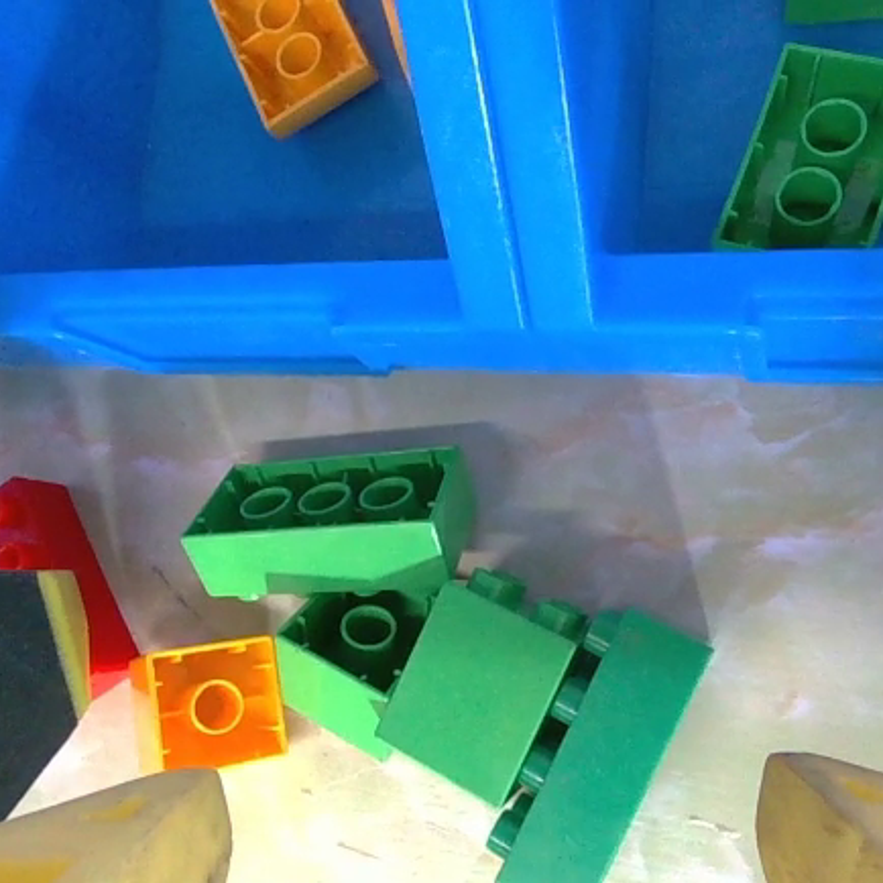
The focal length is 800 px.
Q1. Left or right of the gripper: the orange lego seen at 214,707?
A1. left

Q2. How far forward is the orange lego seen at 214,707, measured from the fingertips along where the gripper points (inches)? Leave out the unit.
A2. 3.5

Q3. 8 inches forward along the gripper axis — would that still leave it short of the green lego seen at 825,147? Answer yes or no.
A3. no

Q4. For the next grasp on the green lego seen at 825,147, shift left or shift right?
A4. right

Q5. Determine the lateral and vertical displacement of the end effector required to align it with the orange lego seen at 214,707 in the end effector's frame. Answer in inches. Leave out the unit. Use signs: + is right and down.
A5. -2.7, 2.4

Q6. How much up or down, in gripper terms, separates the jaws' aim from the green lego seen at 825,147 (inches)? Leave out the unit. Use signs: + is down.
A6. -2.7

